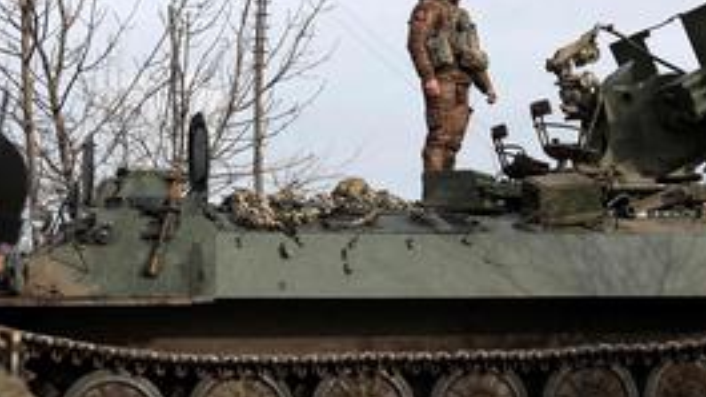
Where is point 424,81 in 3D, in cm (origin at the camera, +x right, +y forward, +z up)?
(67, 1309, 110)

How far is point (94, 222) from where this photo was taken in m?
10.4

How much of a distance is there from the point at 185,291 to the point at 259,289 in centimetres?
57

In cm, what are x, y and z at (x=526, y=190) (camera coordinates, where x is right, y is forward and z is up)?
(146, 1167, 6)

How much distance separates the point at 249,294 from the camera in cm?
1043

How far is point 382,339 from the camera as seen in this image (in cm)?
1114

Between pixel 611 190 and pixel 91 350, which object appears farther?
pixel 611 190

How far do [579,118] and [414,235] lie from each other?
2727mm

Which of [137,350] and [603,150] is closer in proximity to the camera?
[137,350]

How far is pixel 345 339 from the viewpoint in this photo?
36.2ft

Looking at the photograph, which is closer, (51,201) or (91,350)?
(91,350)

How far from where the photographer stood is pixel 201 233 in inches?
411

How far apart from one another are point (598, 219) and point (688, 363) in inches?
56.2

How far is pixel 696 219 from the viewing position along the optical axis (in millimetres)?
11924

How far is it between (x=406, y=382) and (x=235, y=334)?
1.43 meters

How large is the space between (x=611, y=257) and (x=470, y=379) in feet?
5.07

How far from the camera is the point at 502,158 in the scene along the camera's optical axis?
12561mm

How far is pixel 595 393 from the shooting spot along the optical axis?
11.2 meters

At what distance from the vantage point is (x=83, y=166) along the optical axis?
11.3m

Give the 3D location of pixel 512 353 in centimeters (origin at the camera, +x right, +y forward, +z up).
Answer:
(129, 1104, -124)

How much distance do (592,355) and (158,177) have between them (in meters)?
3.80
